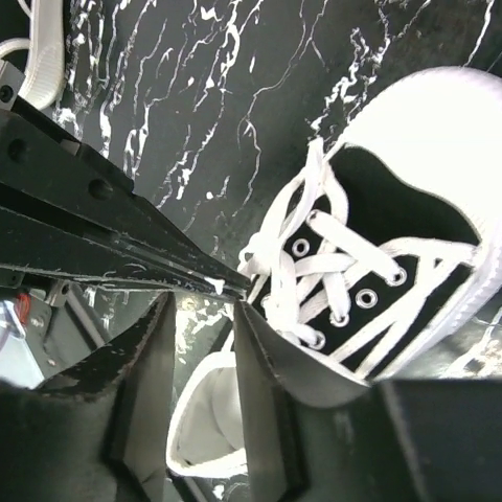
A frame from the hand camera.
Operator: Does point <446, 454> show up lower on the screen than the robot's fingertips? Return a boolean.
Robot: True.
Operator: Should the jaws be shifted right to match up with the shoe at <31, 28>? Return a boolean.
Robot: false
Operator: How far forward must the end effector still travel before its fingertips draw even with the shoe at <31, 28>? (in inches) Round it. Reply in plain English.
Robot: The approach depth from the fingertips to the shoe at <31, 28> is about 14 inches.
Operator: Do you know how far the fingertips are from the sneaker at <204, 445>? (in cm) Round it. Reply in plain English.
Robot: Measured at the fingertips, my distance to the sneaker at <204, 445> is 14 centimeters.
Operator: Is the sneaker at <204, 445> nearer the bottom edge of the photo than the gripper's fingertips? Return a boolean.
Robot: True.
